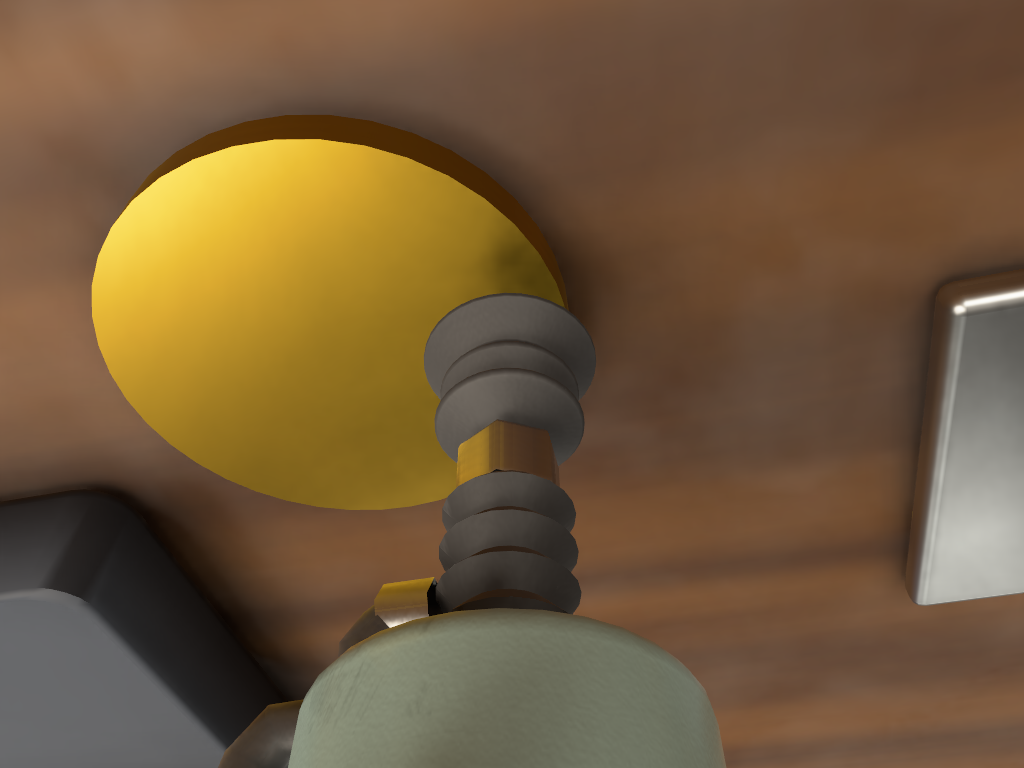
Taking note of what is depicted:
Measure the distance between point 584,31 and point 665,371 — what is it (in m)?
0.07

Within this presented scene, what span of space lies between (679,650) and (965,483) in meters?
0.09

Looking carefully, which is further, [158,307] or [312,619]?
[312,619]

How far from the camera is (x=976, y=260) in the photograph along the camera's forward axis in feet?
0.47

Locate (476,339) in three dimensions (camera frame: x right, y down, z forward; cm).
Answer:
(-0.5, -0.6, 11.7)

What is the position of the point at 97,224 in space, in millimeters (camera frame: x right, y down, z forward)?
(-67, -26, 139)

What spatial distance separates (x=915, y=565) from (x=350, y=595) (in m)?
0.13

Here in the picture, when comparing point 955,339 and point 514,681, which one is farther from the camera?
point 955,339

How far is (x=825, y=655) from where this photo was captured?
0.23 m

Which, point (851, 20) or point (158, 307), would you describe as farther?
point (158, 307)

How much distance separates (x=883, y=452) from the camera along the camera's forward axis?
0.571 feet

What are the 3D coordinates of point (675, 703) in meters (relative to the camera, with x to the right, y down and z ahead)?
(0.013, 0.026, 0.070)

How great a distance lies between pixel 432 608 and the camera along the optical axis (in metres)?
0.10

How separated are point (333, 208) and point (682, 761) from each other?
9.2 cm

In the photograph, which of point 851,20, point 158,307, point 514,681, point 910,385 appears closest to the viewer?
point 514,681

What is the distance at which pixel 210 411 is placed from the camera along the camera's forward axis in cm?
15.5

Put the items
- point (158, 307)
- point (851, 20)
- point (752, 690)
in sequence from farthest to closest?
point (752, 690) → point (158, 307) → point (851, 20)

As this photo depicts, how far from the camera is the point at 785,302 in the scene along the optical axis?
0.489ft

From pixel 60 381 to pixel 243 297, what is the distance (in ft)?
0.16

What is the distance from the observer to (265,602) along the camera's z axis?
0.685 feet

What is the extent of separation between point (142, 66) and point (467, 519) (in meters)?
0.08

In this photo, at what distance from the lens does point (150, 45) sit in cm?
12.0

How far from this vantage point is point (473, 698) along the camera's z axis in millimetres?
65
